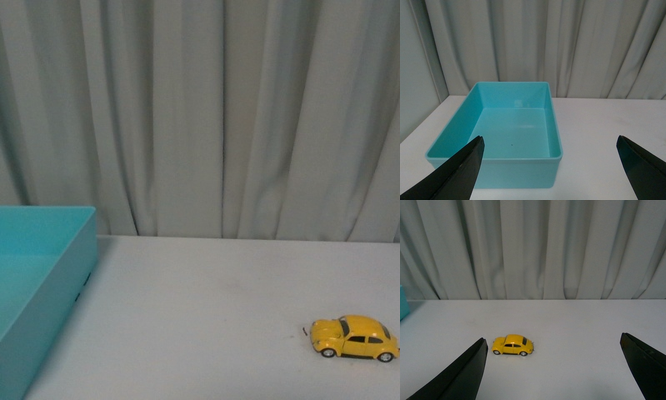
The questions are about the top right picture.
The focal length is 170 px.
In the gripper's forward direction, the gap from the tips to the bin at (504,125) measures 0.323 m.
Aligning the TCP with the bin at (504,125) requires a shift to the left.
